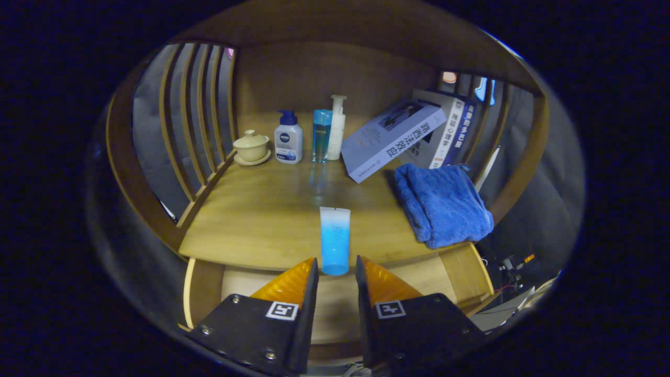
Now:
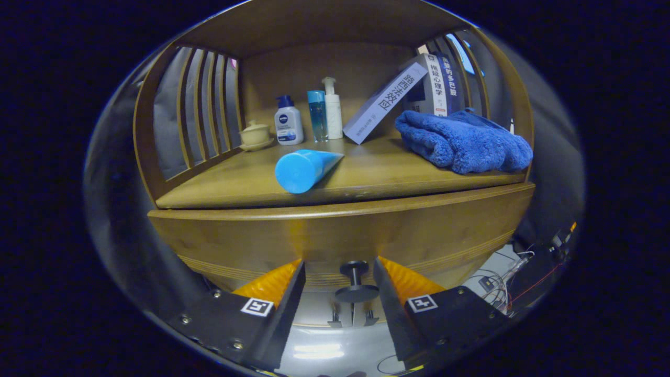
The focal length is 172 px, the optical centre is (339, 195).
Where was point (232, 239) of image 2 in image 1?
hidden
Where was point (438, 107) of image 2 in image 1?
[438, 157]
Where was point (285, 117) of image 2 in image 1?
[286, 136]
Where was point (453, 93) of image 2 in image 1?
[458, 145]
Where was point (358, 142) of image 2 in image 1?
[357, 182]
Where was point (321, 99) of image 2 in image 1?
[327, 122]
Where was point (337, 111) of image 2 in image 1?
[340, 134]
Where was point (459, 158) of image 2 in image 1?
[433, 238]
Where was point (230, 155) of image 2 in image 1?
[224, 169]
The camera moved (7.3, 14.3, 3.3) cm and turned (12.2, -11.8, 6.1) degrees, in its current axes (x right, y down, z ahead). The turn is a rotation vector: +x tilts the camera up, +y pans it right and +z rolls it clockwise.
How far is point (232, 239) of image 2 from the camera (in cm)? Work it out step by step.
Match in image 1: hidden, so can't triangulate
Depth by eye ≈ 12.5 cm
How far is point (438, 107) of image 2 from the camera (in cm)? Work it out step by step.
Match in image 1: (438, 157)
Lens distortion: too large to triangulate
Depth by eye ≈ 25.5 cm
